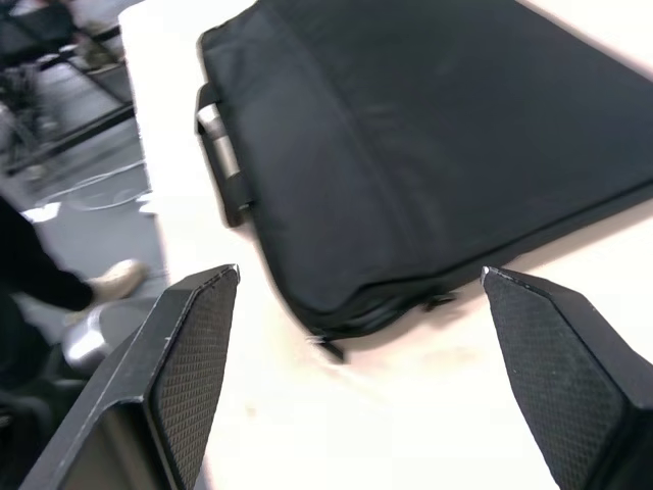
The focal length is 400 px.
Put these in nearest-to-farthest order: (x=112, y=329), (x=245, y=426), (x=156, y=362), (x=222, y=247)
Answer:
(x=156, y=362) < (x=245, y=426) < (x=222, y=247) < (x=112, y=329)

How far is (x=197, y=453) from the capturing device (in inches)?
2.81

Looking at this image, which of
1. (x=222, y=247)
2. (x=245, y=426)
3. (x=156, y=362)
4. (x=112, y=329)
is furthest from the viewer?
(x=112, y=329)

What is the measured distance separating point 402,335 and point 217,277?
0.482ft

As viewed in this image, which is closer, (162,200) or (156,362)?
(156,362)

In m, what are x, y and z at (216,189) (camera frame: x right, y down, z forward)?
(-0.086, -0.043, 0.316)

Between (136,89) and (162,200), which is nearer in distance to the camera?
(162,200)

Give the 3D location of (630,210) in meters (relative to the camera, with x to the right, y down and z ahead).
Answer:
(0.173, -0.019, 0.224)

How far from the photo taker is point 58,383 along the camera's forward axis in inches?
13.98

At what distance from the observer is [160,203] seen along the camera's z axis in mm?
326

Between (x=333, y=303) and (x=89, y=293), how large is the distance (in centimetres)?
118.0

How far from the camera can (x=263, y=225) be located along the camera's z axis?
0.837 ft

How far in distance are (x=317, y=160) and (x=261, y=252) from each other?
0.07 m

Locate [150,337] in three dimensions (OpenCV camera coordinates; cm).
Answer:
(-3.0, 1.6, 6.8)

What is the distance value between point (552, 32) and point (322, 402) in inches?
11.83

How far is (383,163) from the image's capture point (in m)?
0.24

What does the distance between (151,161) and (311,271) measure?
0.23 metres

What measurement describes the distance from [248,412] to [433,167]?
16.9 cm

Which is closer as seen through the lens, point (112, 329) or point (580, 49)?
point (580, 49)

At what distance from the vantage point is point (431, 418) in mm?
190

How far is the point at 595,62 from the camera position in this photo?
0.839 ft

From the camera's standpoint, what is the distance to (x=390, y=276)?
20.4 cm

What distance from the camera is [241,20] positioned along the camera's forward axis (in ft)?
1.32
